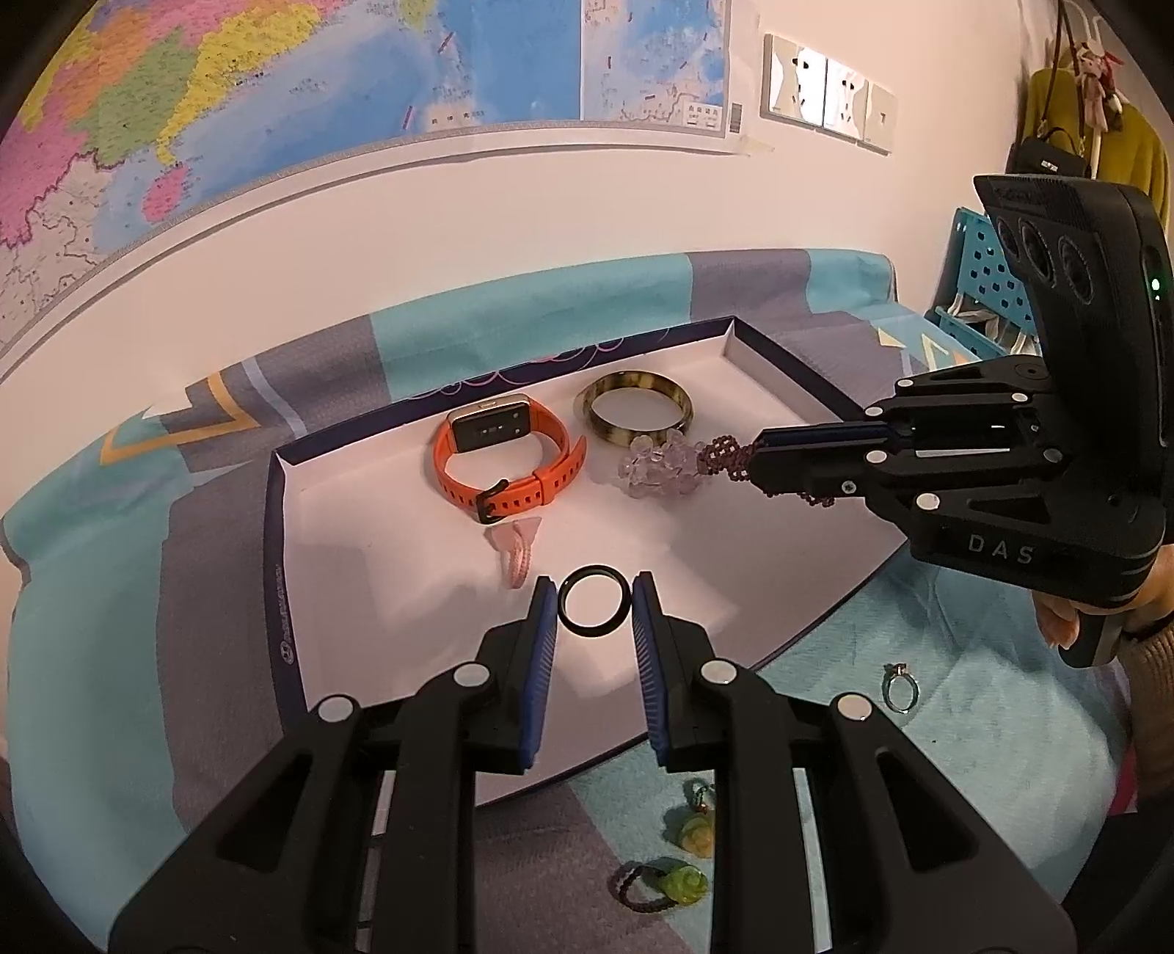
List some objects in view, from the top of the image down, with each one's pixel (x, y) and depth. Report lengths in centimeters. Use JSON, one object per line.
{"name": "orange smartwatch", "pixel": [491, 422], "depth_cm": 22.5}
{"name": "pink hair tie", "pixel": [514, 539], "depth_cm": 18.6}
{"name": "white shallow box", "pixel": [391, 586], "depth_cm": 17.4}

